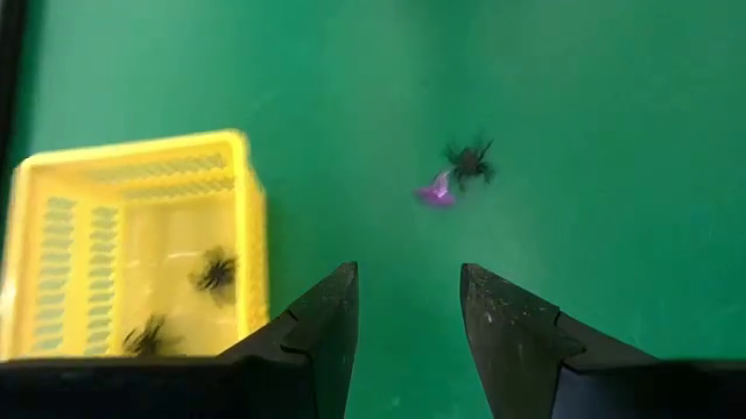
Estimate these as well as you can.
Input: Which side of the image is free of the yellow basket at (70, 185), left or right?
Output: right
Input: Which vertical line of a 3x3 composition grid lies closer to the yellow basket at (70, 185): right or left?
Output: left
